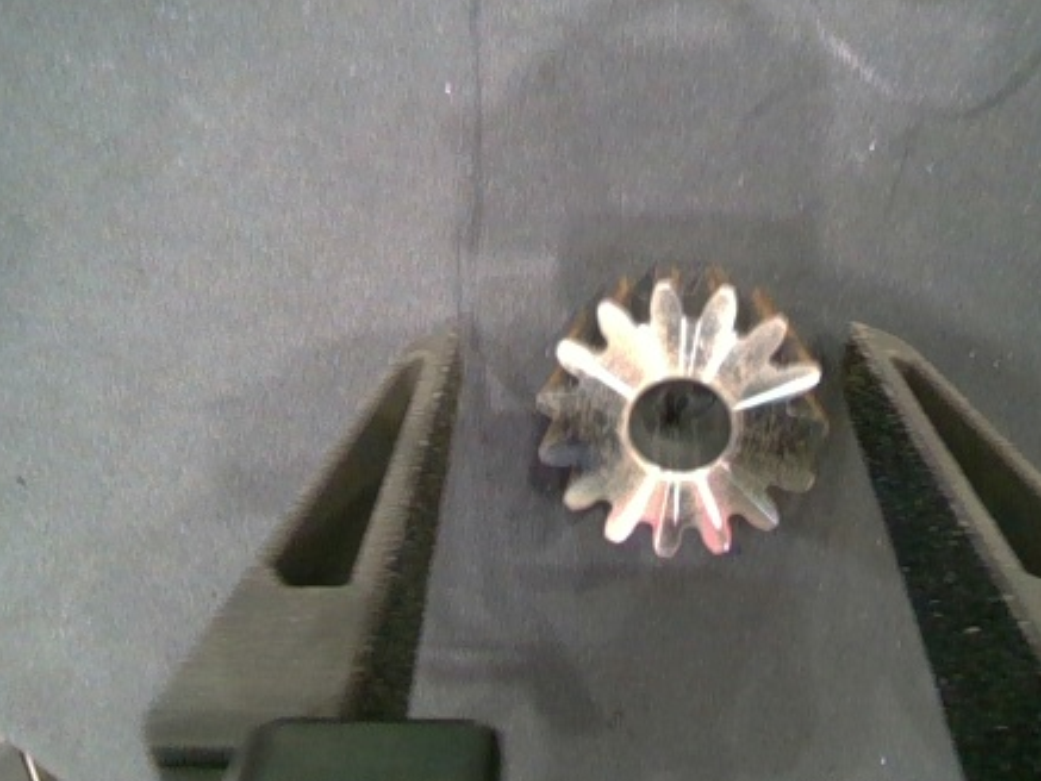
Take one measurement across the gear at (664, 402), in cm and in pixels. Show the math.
True size: about 4.0 cm
Edges: (577, 326), (769, 494)
Apparent size = sqrt((769 - 577)^2 + (494 - 326)^2) = 255 px
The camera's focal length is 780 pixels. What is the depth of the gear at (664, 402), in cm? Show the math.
Distance = focal length * true size / apparent size = 780 * 4.0 / 255 = 12.2 cm
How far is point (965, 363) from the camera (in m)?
0.129
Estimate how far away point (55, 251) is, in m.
0.142
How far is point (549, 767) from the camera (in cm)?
16.4
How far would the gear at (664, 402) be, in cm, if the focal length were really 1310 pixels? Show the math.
Distance = focal length * true size / apparent size = 1310 * 4.0 / 255 = 20.5 cm
